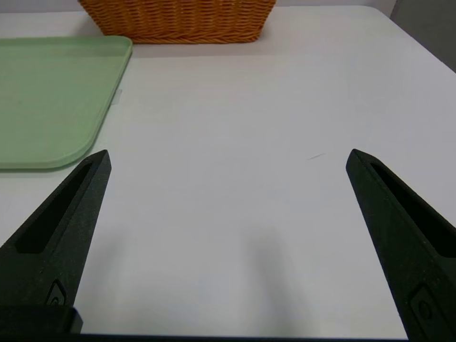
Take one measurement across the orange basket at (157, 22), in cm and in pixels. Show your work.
Real size ≈ 22.8 cm
Opposite edges: (95, 21), (264, 21)
Size in the image = 264 − 95 = 169 px
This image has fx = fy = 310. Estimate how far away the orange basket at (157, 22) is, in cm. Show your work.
Depth = focal length × real size ÷ size in the image = 310 × 22.8 ÷ 169 = 41.8 cm
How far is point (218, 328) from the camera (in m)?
0.170
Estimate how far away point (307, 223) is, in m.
0.218
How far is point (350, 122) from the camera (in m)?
0.299
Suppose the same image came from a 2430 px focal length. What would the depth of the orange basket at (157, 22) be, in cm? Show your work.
Depth = focal length × real size ÷ size in the image = 2430 × 22.8 ÷ 169 = 327.8 cm
